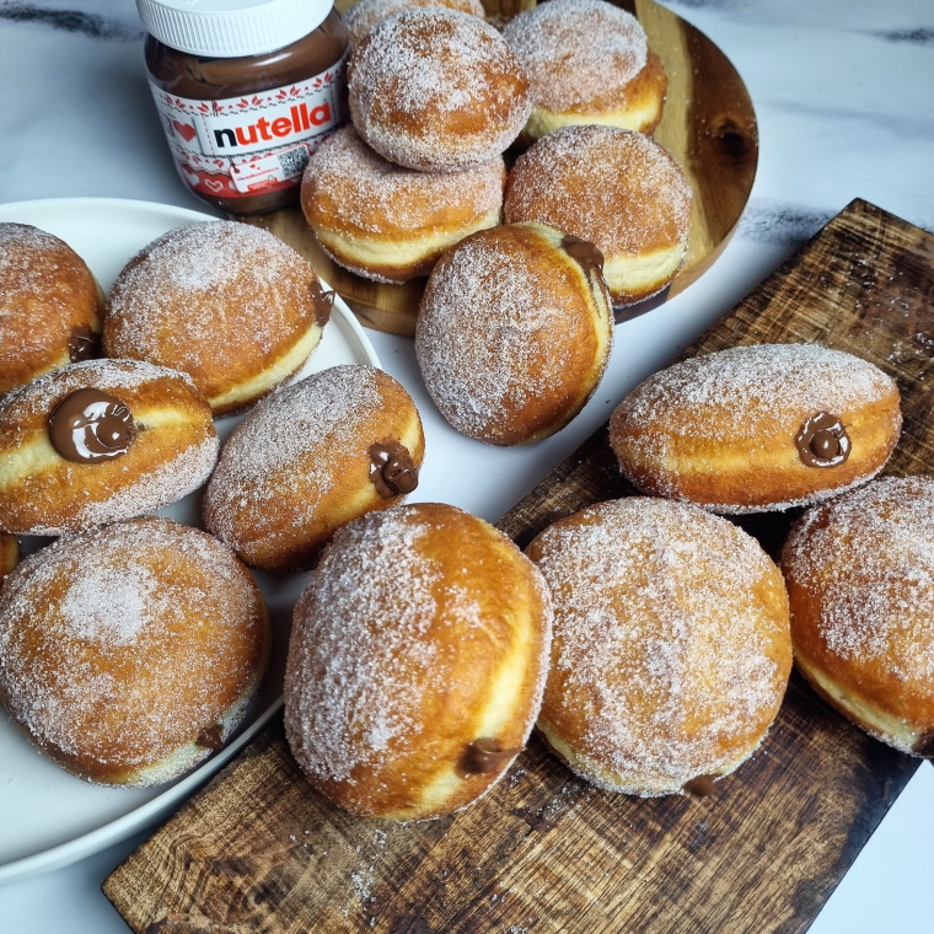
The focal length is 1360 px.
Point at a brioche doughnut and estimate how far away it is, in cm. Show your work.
Location: (414, 663)
Edge pixels: (375, 815), (456, 510)
Apparent size = sqrt((456 - 375)**2 + (815 - 510)**2) = 316 px
Real size ~ 9.1 cm
Depth = focal length * real size / apparent size = 1360 * 9.1 / 316 = 39.2 cm
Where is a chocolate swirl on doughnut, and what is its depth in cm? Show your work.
Location: (91, 427)
Edge pixels: (49, 425), (135, 428)
Apparent size = sqrt((135 - 49)**2 + (428 - 425)**2) = 86 px
Real size ~ 2.7 cm
Depth = focal length * real size / apparent size = 1360 * 2.7 / 86 = 42.7 cm
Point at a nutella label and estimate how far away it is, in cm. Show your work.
Location: (251, 133)
Edge pixels: (172, 153), (344, 108)
Apparent size = sqrt((344 - 172)**2 + (153 - 108)**2) = 178 px
Real size ~ 7.1 cm
Depth = focal length * real size / apparent size = 1360 * 7.1 / 178 = 54.2 cm
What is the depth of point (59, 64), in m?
0.692
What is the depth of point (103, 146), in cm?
65.6
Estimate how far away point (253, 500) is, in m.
0.453
